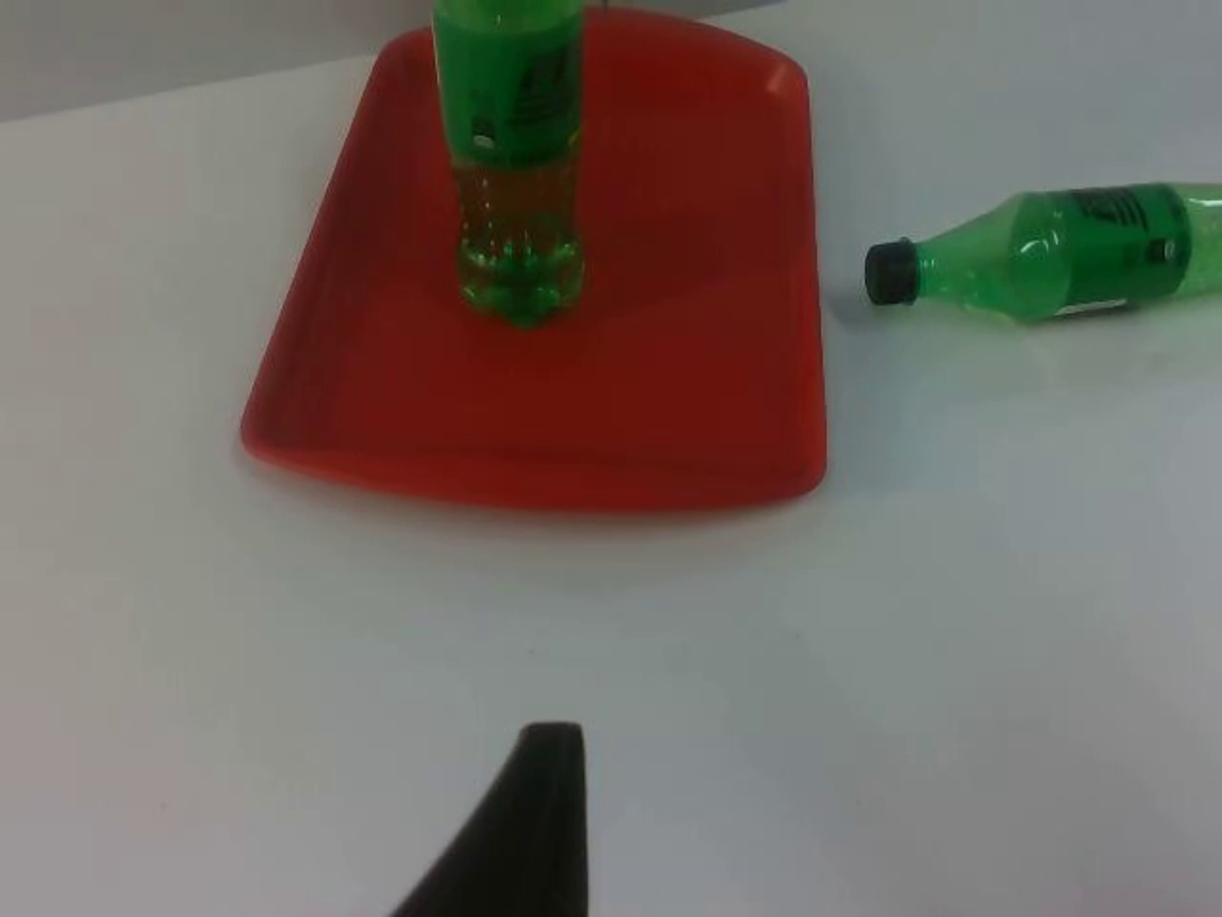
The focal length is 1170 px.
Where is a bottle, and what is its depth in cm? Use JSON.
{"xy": [1054, 253], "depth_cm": 54.2}
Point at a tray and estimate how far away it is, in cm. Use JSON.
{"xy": [673, 396], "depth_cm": 54.1}
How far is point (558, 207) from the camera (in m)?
0.53
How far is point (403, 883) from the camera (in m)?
0.40
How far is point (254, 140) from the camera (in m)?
0.67
